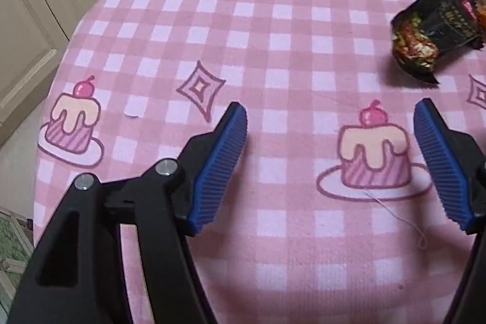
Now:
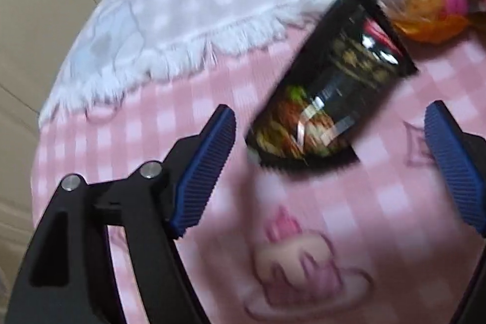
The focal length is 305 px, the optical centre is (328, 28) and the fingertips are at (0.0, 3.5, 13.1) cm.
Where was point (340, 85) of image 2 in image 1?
[442, 29]
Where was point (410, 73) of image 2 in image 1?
[477, 47]
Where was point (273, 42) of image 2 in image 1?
out of view
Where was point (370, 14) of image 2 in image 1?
out of view
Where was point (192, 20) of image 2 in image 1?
out of view
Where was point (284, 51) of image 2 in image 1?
[392, 0]
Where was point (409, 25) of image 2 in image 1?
out of view
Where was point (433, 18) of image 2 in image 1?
out of view
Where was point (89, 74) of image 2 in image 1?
out of view
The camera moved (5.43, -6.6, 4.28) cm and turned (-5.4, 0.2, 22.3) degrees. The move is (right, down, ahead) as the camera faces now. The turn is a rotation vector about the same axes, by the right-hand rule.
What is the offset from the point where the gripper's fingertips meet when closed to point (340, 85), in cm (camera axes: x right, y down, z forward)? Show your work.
In image 1: (442, 29)
Lens distortion: small
Without the rotation = (442, 29) rotated by (5.4, -0.2, -22.3) degrees = (428, -43)
Shift in y = -43 − 85 = -128 px
Pixels from centre = -43 − 28 = -71 px
Depth = (focal length × move down − pixels from centre × move ahead) / shift = (305 × (-6.6) − (-71) × 4.28) / (-128) = (-2013 − (-303.88)) / (-128) = -1709.12 / (-128) = 13.4 cm
Right of the camera = (x − centre x) × depth / focal length = (340 − 328) × 13.4 / 305 = 0.5 cm
Down from the camera = (y − centre y) × depth / focal length = (85 − 28) × 13.4 / 305 = 2.5 cm
From the fingertips = (right, down, depth) − fingertips = (0.5, 2.5, 13.4) − (0.0, 3.5, 13.1) = (0.5, -1.0, 0.3) cm
If I closed now, would that point be between the fingertips? maybe
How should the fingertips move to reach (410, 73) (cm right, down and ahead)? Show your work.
In image 1: (477, 47)
Lens distortion: large, but it has little effect on this depth
Without the rotation = (477, 47) rotated by (5.4, -0.2, -22.3) degrees = (467, -39)
Shift in y = -39 − 73 = -112 px
Pixels from centre = -39 − 28 = -67 px
Depth = (focal length × move down − pixels from centre × move ahead) / shift = (305 × (-6.6) − (-67) × 4.28) / (-112) = (-2013 − (-286.76)) / (-112) = -1726.24 / (-112) = 15.4 cm
Right of the camera ≈ 4.3 cm
Down from the camera ≈ 2.4 cm
From the fingertips = (right, down, depth) − fingertips = (4.3, 2.4, 15.4) − (0.0, 3.5, 13.1) = (4.3, -1.1, 2.3) cm
If I closed now, would that point be between the fingertips? no
